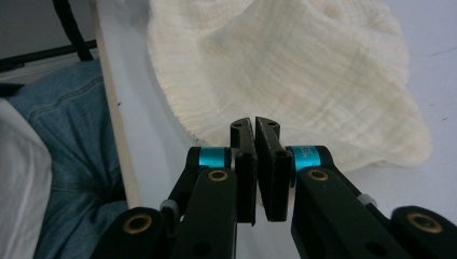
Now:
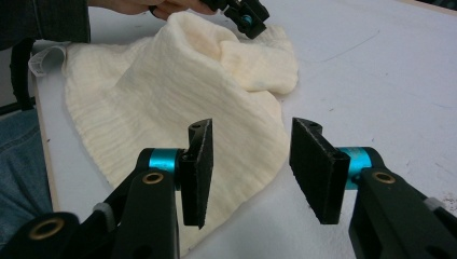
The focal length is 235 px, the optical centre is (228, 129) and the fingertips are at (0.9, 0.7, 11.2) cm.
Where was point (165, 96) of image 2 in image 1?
[267, 64]
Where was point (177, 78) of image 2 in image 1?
[293, 42]
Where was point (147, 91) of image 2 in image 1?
[238, 57]
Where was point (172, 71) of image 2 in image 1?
[288, 34]
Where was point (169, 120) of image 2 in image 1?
[267, 92]
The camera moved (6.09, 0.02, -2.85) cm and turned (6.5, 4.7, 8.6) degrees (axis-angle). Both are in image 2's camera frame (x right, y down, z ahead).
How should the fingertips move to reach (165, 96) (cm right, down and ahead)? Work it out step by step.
In image 1: (267, 64)
Lens distortion: small
Without the rotation = (267, 64) rotated by (-6.5, -4.7, -8.6) degrees = (239, 89)
Parallax in x = 239 − 165 = 74 px
Pixels from centre = 239 − 228 = 11 px
Depth = (focal length × move right − pixels from centre × move ahead) ÷ parallax = (235 × 6.09 − 11 × (-2.85)) ÷ 74 = (1431.15 − (-31.35)) ÷ 74 = 1462.5 ÷ 74 = 19.8 cm
Right of the camera = (x − centre x) × depth ÷ focal length = (165 − 228) × 19.8 ÷ 235 = -5.3 cm
Down from the camera = (y − centre y) × depth ÷ focal length = (96 − 129) × 19.8 ÷ 235 = -2.8 cm
Offset = (right, down, depth) − fingertips = (-5.3, -2.8, 19.8) − (0.9, 0.7, 11.2) = (-6.2, -3.5, 8.6) cm
Between the fingers? no
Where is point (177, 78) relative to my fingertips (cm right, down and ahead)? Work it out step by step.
In image 1: (293, 42)
Lens distortion: small
Without the rotation = (293, 42) rotated by (-6.5, -4.7, -8.6) degrees = (260, 66)
Parallax in x = 260 − 177 = 83 px
Pixels from centre = 260 − 228 = 32 px
Depth = (focal length × move right − pixels from centre × move ahead) ÷ parallax = (235 × 6.09 − 32 × (-2.85)) ÷ 83 = (1431.15 − (-91.2)) ÷ 83 = 1522.35 ÷ 83 = 18.3 cm
Right of the camera = (x − centre x) × depth ÷ focal length = (177 − 228) × 18.3 ÷ 235 = -4.0 cm
Down from the camera = (y − centre y) × depth ÷ focal length = (78 − 129) × 18.3 ÷ 235 = -4.0 cm
Offset = (right, down, depth) − fingertips = (-4.0, -4.0, 18.3) − (0.9, 0.7, 11.2) = (-4.9, -4.7, 7.1) cm
Between the fingers? no
